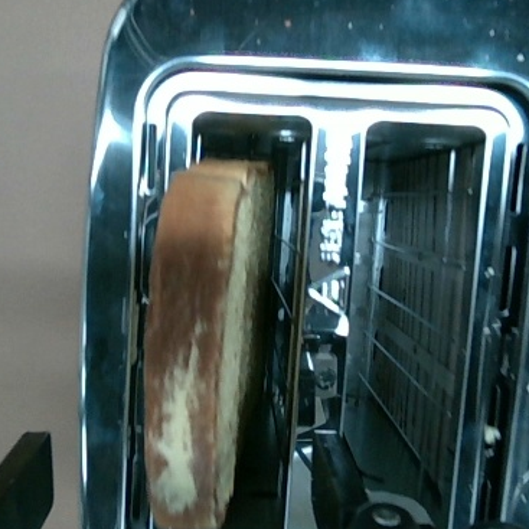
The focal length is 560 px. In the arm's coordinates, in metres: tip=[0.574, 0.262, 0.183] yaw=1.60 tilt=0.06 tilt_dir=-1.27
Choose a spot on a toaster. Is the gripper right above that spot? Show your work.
Toaster: at (402, 72)
Going straight down, the gripper lands at: (181, 452)
Offset right in the image ≈ 0.066 m
Offset up in the image ≈ 0.110 m
Image right, in the arm's axes = (cos(yaw), sin(yaw)) = (cos(1.60), sin(1.60)) = (-0.029, 1.000)
Image up, in the arm's axes = (-sin(yaw), cos(yaw)) = (-1.000, -0.029)
Move = offset right · image right + offset up · image up = 0.066 · (-0.029, 1.000) + 0.110 · (-1.000, -0.029) = (-0.112, 0.063) m
Goal = tip + move = (0.574, 0.262) + (-0.112, 0.063) = (0.462, 0.325) m
Distance to move = √((-0.112)² + 0.063²) = 0.129 m
Lined up (within 0.02 m)? 0.129 ≥ 0.02, so no
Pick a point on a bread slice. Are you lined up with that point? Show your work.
Bread slice: at (209, 260)
Going straight down, the gripper lands at: (181, 452)
Offset right in the image ≈ 0.012 m
Offset up in the image ≈ 0.062 m
Image right, in the arm's axes = (cos(yaw), sin(yaw)) = (cos(1.60), sin(1.60)) = (-0.029, 1.000)
Image up, in the arm's axes = (-sin(yaw), cos(yaw)) = (-1.000, -0.029)
Move = offset right · image right + offset up · image up = 0.012 · (-0.029, 1.000) + 0.062 · (-1.000, -0.029) = (-0.062, 0.010) m
Goal = tip + move = (0.574, 0.262) + (-0.062, 0.010) = (0.512, 0.272) m
Distance to move = √((-0.062)² + 0.010²) = 0.063 m
Lined up (within 0.02 m)? 0.063 ≥ 0.02, so no
